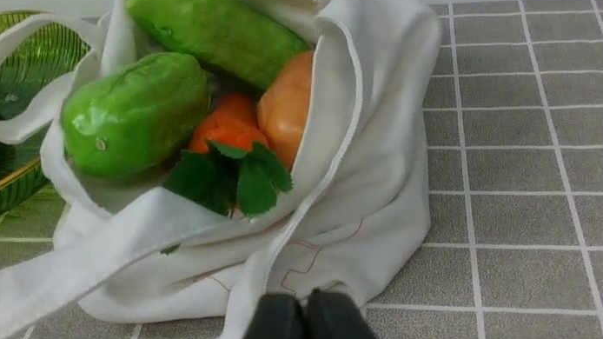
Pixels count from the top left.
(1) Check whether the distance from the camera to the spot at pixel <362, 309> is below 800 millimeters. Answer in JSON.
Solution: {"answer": true}
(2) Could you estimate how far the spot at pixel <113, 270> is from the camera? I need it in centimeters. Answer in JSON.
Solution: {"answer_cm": 28.2}
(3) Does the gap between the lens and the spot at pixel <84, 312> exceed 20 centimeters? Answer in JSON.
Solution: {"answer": true}
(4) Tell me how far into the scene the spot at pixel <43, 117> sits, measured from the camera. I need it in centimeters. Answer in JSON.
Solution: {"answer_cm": 41.9}
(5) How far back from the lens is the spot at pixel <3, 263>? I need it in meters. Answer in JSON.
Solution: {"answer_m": 0.400}
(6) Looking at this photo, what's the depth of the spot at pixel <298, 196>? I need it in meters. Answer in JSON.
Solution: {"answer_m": 0.337}
